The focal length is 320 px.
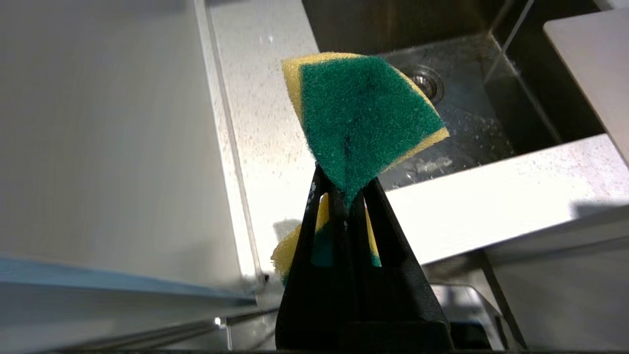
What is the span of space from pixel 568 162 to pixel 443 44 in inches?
14.33

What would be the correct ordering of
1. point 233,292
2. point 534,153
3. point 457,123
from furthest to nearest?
point 457,123 > point 534,153 > point 233,292

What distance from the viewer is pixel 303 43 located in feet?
1.68

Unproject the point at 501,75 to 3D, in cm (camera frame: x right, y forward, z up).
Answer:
(38.3, 64.8, 21.6)

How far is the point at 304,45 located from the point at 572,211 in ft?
1.45

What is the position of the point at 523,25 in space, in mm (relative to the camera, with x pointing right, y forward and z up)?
(394, 596, 295)

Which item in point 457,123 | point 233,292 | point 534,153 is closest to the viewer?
point 233,292

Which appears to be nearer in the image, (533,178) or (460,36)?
(533,178)

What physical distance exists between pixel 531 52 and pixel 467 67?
111 millimetres

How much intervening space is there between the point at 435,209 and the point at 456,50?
440 millimetres

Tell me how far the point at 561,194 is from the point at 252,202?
39.9cm

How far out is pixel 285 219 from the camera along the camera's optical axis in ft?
1.31

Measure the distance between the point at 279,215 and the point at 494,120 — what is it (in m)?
0.47

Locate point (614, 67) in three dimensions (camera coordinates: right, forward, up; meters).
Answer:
(0.381, 0.402, 0.145)

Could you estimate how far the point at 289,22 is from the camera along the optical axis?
0.53 m

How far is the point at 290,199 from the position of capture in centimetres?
40.9

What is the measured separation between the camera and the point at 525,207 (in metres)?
0.40

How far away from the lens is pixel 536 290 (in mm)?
888

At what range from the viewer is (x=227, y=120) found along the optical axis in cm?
44.3

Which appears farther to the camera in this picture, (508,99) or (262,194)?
(508,99)

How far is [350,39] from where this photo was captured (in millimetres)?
603

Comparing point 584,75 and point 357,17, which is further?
point 357,17

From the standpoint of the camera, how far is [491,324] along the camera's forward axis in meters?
0.86
